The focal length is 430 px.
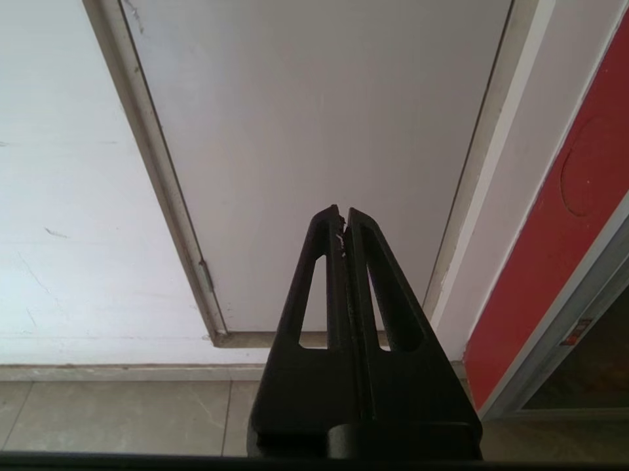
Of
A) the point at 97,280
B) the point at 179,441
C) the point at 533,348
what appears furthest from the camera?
the point at 179,441

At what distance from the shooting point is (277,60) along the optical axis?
23.91 inches

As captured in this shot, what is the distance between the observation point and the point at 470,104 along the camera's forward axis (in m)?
0.664

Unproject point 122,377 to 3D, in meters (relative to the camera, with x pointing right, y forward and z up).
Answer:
(-0.568, 1.239, -0.421)

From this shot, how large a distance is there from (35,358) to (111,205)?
0.743m

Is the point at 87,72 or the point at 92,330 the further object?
the point at 92,330

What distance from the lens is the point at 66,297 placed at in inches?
38.38

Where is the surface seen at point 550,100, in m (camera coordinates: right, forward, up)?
(0.342, 0.623, 0.196)

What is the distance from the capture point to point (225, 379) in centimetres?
125.1

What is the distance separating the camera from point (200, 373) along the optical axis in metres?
1.230

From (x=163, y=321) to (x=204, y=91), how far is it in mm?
629

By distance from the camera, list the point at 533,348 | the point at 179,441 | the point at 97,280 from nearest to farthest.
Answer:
the point at 533,348, the point at 97,280, the point at 179,441

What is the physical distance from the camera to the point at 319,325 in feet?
3.580

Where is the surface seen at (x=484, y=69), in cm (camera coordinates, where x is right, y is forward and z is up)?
(24.6, 62.2, 24.2)

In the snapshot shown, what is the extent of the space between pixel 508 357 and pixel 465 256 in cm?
22.2

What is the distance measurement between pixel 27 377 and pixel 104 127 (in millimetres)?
1005

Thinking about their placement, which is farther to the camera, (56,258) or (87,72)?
(56,258)

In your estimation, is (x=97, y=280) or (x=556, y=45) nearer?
(x=556, y=45)

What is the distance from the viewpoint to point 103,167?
2.298 feet

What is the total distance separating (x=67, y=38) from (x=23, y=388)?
115.2cm

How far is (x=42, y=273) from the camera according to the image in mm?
909

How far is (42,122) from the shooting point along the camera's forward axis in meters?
0.639

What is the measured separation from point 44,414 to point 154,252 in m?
0.752
